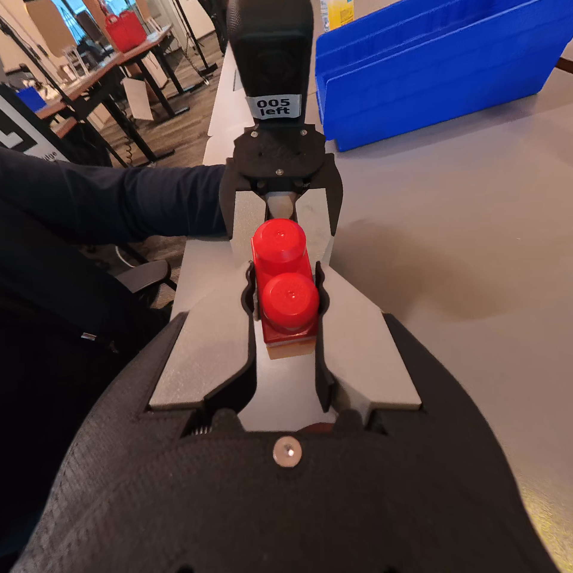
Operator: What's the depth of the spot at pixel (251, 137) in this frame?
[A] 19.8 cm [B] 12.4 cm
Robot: A
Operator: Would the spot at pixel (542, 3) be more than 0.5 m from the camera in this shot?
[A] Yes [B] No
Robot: B
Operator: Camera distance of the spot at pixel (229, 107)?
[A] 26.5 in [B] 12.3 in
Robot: A
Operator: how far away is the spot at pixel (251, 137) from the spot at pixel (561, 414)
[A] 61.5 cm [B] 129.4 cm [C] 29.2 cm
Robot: C
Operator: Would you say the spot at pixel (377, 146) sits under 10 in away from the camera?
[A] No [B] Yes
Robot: A
